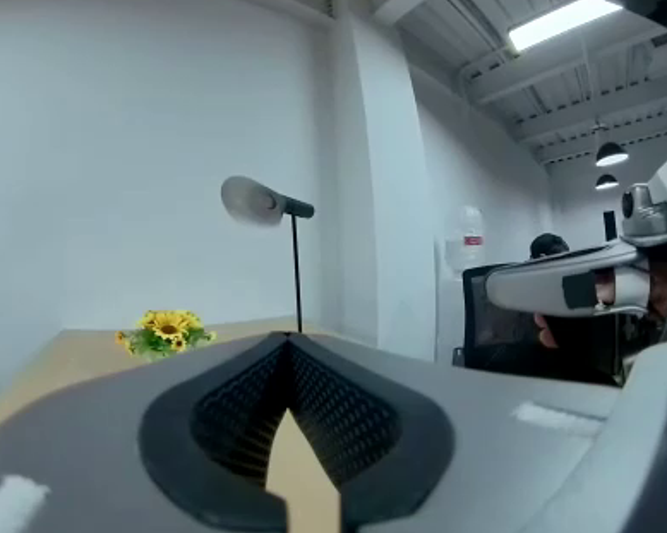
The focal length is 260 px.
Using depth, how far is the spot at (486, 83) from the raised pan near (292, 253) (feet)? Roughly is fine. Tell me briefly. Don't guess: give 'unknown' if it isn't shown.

unknown

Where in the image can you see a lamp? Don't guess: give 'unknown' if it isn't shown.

(261, 201)

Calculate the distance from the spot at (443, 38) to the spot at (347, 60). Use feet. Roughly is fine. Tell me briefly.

I get 6 ft.

